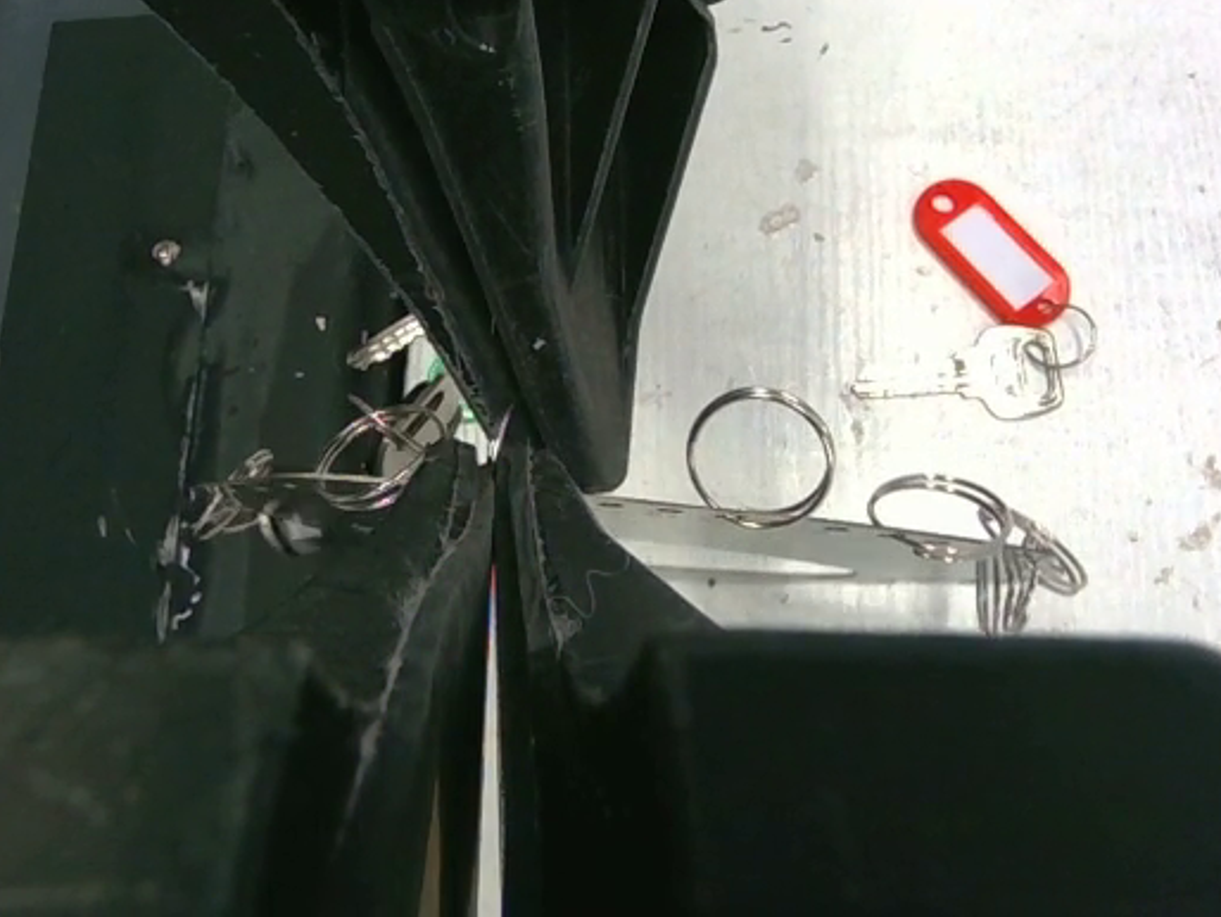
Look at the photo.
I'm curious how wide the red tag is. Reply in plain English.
Around 22 mm across.
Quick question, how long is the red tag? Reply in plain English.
Around 49 mm, longest side.
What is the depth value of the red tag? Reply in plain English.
281 mm or so.
